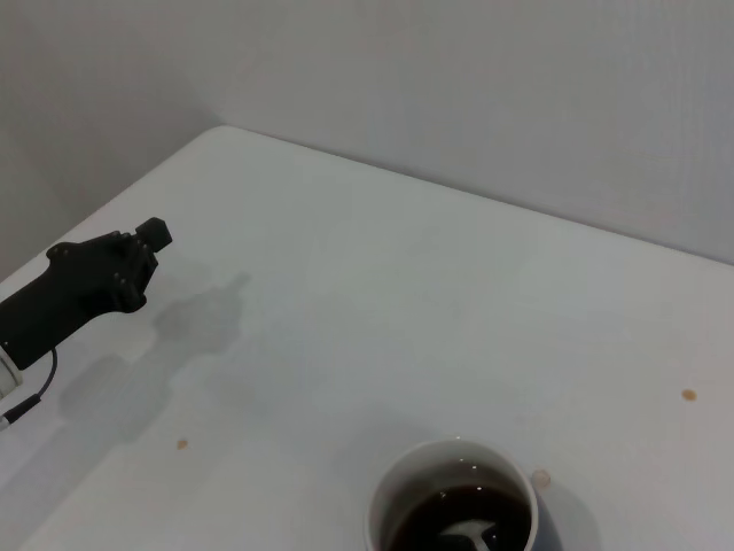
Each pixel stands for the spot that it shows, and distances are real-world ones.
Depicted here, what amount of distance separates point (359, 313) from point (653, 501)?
0.250 m

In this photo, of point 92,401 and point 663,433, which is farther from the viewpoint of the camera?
point 92,401

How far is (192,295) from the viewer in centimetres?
61.8

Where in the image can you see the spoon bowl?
[470,535]

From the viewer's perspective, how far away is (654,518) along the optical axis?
1.250ft

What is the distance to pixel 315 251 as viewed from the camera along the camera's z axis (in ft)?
2.027

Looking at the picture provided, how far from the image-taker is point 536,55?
18.01 inches

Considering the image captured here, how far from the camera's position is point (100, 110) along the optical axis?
0.976 metres

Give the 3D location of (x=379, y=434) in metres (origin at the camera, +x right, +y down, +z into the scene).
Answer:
(0.003, 0.104, 0.462)

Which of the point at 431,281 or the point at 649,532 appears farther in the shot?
the point at 431,281

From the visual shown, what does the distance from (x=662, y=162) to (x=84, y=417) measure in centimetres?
46.0

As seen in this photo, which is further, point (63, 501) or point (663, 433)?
point (63, 501)

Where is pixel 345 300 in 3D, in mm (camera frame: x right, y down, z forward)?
(-24, 18, 563)

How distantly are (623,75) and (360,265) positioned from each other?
256mm

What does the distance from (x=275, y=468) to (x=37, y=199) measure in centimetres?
91.8

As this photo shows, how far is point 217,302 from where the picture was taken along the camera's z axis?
23.71 inches

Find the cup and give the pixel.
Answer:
[453,502]

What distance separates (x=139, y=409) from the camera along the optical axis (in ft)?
1.756

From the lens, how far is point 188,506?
1.511 feet
